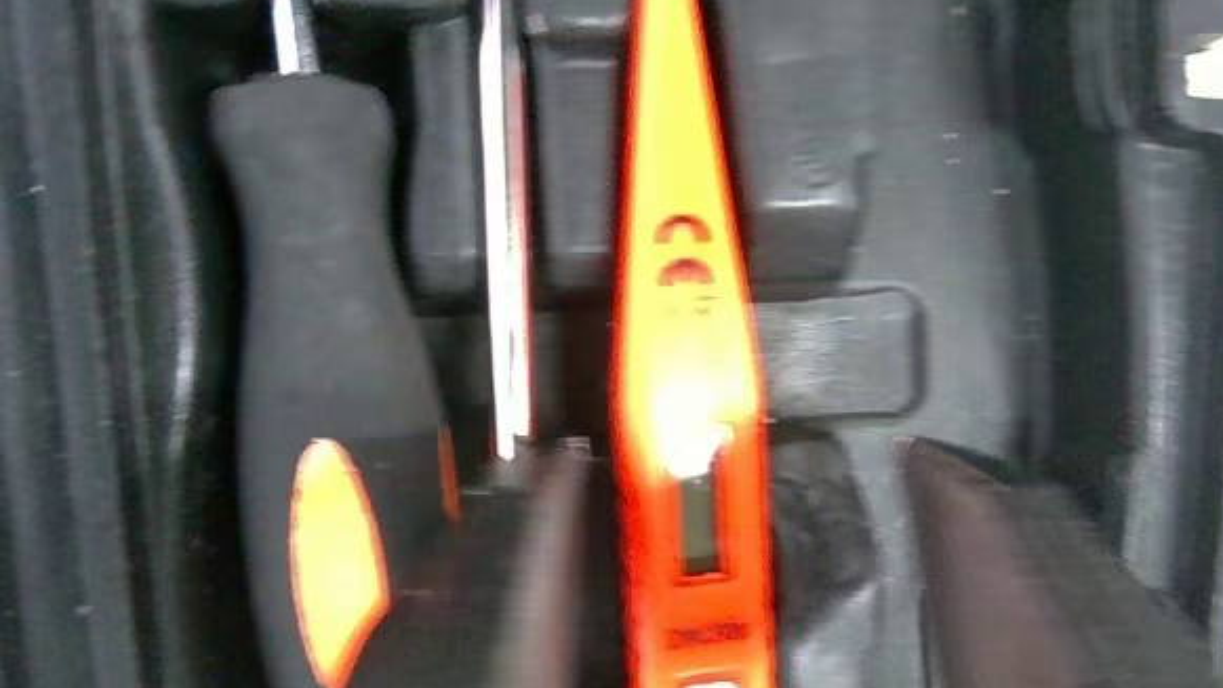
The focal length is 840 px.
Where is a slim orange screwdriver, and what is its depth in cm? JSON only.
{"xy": [689, 400], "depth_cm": 9.5}
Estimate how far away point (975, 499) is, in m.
0.090
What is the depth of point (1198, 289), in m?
0.111
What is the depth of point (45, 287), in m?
0.079
